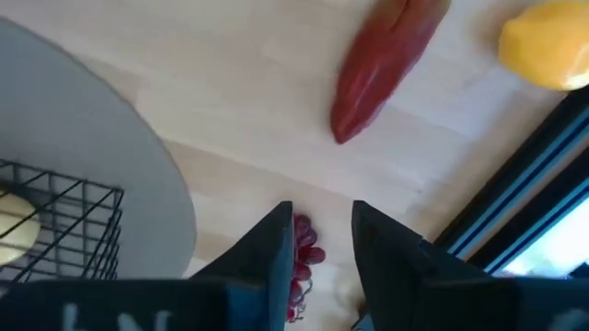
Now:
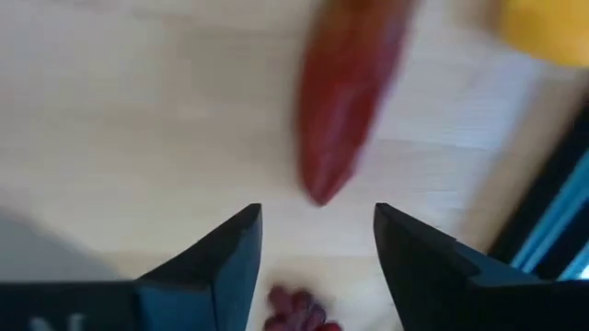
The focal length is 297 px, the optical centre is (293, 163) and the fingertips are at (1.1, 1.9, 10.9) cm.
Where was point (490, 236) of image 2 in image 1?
[453, 212]
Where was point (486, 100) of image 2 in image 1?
[475, 99]
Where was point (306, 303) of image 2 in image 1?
[305, 225]
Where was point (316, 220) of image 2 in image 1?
[330, 156]
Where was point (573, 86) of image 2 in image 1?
[540, 105]
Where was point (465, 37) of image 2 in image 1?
[472, 47]
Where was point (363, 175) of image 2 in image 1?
[374, 130]
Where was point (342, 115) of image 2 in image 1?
[373, 79]
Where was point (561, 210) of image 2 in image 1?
[503, 205]
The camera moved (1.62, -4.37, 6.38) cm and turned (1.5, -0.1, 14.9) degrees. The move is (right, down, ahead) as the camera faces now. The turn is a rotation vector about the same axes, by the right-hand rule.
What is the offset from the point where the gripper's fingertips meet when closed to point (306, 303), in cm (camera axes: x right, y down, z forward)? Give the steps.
Same point in image 1: (305, 225)
Lens distortion: small
Corrected for the turn = (305, 225) rotated by (-1.5, 0.1, -14.9) degrees = (322, 228)
Shift in y = 228 - 303 = -75 px
Pixels from centre = 228 - 163 = 65 px
Depth = (focal length * move down - pixels from centre * move ahead) / shift = (297 * (-4.37) - 65 * 6.38) / (-75) = (-1297.89 - 414.7) / (-75) = -1712.59 / (-75) = 22.8 cm
Right of the camera = (x - centre x) * depth / focal length = (306 - 293) * 22.8 / 297 = 1.0 cm
Down from the camera = (y - centre y) * depth / focal length = (303 - 163) * 22.8 / 297 = 10.7 cm
Offset = (right, down, depth) - fingertips = (1.0, 10.7, 22.8) - (1.1, 1.9, 10.9) = (-0.1, 8.8, 11.9) cm
Between the fingers? no
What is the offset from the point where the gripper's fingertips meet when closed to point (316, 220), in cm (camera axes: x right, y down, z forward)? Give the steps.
Same point in image 1: (330, 156)
Lens distortion: small
Corrected for the turn = (330, 156) rotated by (-1.5, 0.1, -14.9) degrees = (328, 154)
Shift in y = 154 - 220 = -66 px
Pixels from centre = 154 - 163 = -9 px
Depth = (focal length * move down - pixels from centre * move ahead) / shift = (297 * (-4.37) - (-9) * 6.38) / (-66) = (-1297.89 - (-57.42)) / (-66) = -1240.47 / (-66) = 18.8 cm
Right of the camera = (x - centre x) * depth / focal length = (316 - 293) * 18.8 / 297 = 1.5 cm
Down from the camera = (y - centre y) * depth / focal length = (220 - 163) * 18.8 / 297 = 3.6 cm
Offset = (right, down, depth) - fingertips = (1.5, 3.6, 18.8) - (1.1, 1.9, 10.9) = (0.4, 1.7, 7.9) cm
Between the fingers? no
